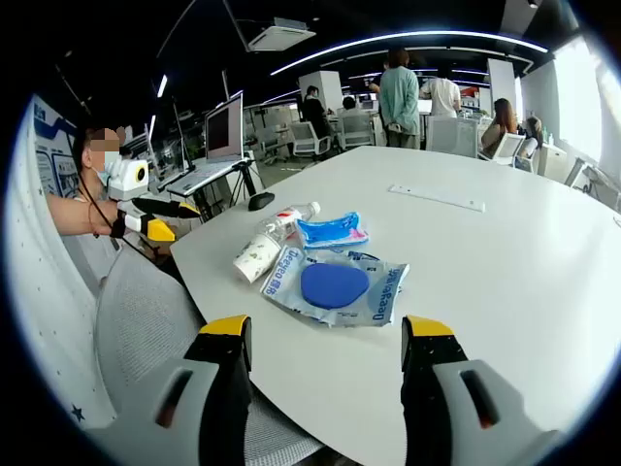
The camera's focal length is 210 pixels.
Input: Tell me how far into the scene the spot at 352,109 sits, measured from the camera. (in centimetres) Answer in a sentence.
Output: The camera is 277.2 centimeters from the spot at 352,109.
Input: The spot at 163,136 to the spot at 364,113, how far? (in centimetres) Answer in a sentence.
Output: My estimate is 450.9 centimeters.
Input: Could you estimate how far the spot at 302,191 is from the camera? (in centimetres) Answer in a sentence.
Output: The spot at 302,191 sits about 69.8 centimeters away.
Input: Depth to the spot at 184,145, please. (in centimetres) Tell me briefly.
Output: 114.3 centimeters from the camera.
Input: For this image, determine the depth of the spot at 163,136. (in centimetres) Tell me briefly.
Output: Roughly 343.1 centimeters from the viewpoint.
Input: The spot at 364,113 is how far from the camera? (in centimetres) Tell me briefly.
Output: About 272.9 centimeters.
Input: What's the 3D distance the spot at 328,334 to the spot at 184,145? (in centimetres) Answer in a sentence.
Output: My estimate is 152.6 centimeters.
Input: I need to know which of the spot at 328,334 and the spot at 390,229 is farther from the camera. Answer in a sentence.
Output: The spot at 390,229 sits farther back.
